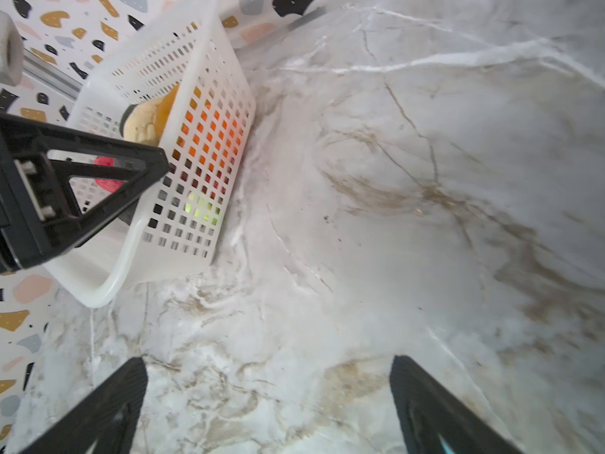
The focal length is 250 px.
Input: Distance from the jaw tips to the basket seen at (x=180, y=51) along the approach axis?
Output: 27 cm
Input: lateral/vertical alignment correction for the basket
Output: left: 9 cm, then up: 12 cm
